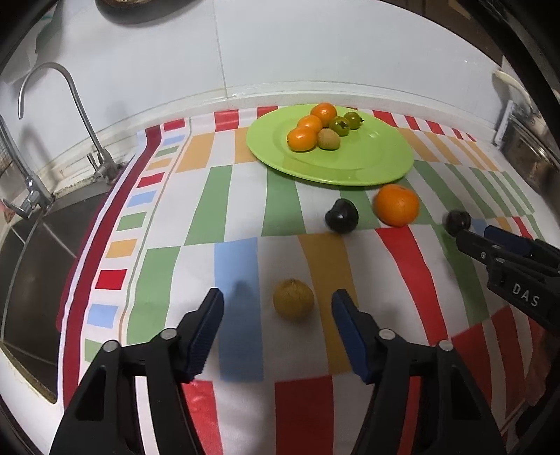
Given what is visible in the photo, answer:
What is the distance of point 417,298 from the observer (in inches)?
5.31

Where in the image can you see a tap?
(81, 108)

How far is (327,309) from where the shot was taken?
0.138m

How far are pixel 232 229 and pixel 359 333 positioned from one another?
0.138 metres

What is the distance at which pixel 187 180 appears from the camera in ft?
0.768

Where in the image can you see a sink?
(31, 259)

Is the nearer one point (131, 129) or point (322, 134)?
point (322, 134)

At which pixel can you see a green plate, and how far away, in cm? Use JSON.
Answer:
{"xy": [368, 164], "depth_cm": 22.6}

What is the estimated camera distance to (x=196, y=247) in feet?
0.572

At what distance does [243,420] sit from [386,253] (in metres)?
0.162

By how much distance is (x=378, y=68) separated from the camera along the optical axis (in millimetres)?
264

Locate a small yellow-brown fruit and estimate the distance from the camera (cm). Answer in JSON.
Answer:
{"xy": [293, 303], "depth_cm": 12.3}

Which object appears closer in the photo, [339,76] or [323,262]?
[323,262]

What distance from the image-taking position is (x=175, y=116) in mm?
302

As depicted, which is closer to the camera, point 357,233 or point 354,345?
point 354,345

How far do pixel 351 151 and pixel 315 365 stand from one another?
0.784 feet

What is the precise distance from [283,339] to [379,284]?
0.080m

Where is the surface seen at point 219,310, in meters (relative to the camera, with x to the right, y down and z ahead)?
(-0.031, 0.039, 0.106)

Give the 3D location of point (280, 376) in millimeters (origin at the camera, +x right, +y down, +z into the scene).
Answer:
(2, 85, 113)

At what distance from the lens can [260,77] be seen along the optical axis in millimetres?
284

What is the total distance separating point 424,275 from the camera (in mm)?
145
